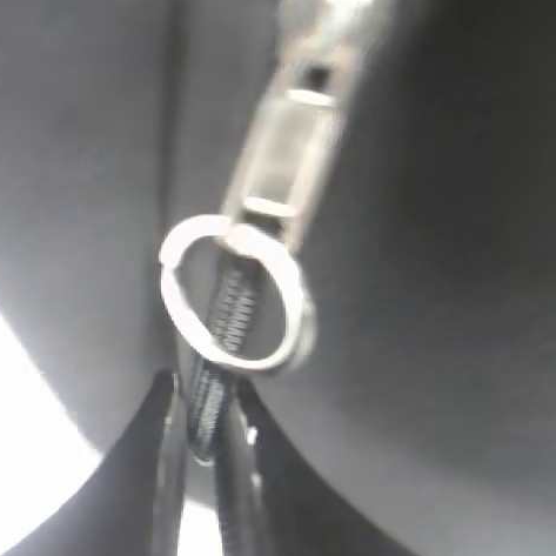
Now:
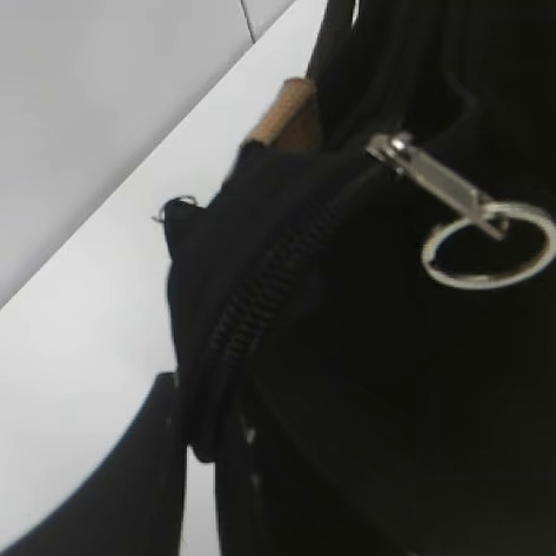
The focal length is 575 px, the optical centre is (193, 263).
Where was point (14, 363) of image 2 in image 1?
out of view
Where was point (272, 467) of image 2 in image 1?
on the gripper
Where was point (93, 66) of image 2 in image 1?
out of view
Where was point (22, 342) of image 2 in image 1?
out of view
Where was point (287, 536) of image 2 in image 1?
on the gripper
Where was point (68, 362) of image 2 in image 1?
out of view
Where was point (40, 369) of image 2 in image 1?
out of view
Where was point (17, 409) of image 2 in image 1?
out of view
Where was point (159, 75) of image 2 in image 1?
out of view
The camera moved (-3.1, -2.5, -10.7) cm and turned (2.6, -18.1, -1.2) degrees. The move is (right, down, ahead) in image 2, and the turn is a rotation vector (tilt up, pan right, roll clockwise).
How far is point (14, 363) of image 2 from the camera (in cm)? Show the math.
In image 1: out of view, so can't triangulate
Depth ~ 39.7 cm
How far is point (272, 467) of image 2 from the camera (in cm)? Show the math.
In image 1: it moves with the camera, so can't triangulate
Depth ~ 8.2 cm
